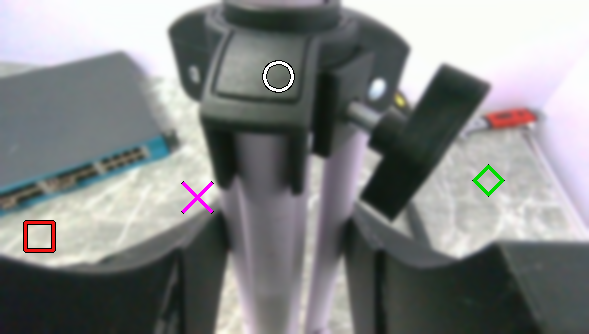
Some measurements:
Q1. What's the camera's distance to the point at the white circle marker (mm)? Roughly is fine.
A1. 64 millimetres

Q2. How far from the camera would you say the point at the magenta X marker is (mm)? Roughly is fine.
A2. 428 millimetres

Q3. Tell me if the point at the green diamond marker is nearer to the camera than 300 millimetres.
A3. no

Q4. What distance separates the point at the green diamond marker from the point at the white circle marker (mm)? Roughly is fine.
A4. 505 millimetres

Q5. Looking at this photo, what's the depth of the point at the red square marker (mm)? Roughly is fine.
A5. 379 millimetres

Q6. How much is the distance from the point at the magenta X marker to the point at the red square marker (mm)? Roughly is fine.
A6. 197 millimetres

